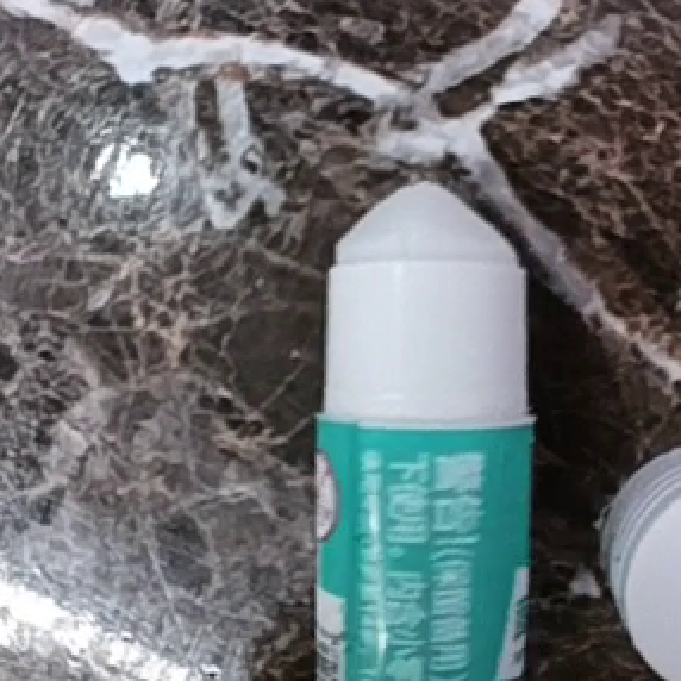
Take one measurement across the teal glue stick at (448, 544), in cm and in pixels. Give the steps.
Physical size ~ 2.1 cm
Endpoints: (320, 544), (527, 544)
Apparent size = 527 - 320 = 207 px
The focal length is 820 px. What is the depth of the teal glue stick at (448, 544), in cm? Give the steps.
Distance = focal length * physical size / apparent size = 820 * 2.1 / 207 = 8.3 cm
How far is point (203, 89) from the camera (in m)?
0.106
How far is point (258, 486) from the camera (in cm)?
10.3
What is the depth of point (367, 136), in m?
0.101
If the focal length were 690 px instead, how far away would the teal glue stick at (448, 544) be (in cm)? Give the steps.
Distance = focal length * physical size / apparent size = 690 * 2.1 / 207 = 7.0 cm
